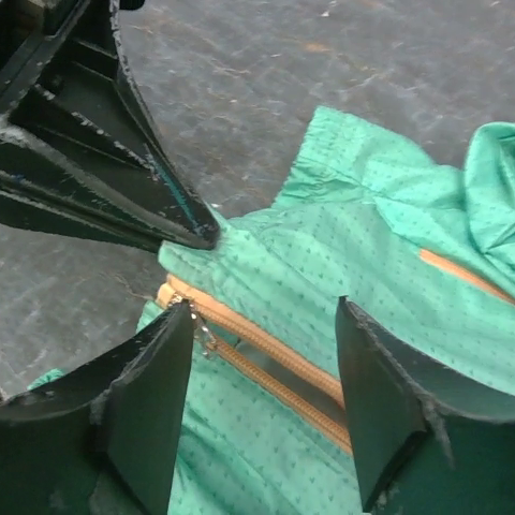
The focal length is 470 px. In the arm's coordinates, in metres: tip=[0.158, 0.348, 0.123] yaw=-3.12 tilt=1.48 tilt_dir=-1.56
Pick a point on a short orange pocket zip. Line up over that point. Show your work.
Short orange pocket zip: pixel (209, 311)
Going straight down, the gripper lands at: (258, 339)
Gap right in the image ≈ -0.018 m
Gap up in the image ≈ 0.007 m
Image right, in the arm's axes = (cos(yaw), sin(yaw)) = (cos(-3.12), sin(-3.12)) = (-1.000, -0.022)
Image up, in the arm's axes = (-sin(yaw), cos(yaw)) = (0.022, -1.000)
Move = gap right · image right + gap up · image up = -0.018 · (-1.000, -0.022) + 0.007 · (0.022, -1.000) = (0.018, -0.007) m
New position = tip + move = (0.158, 0.348) + (0.018, -0.007) = (0.176, 0.341) m
Distance to move = √(0.018² + (-0.007)²) = 0.019 m
Lined up already (within 0.02 m)? 0.019 < 0.02, so yes
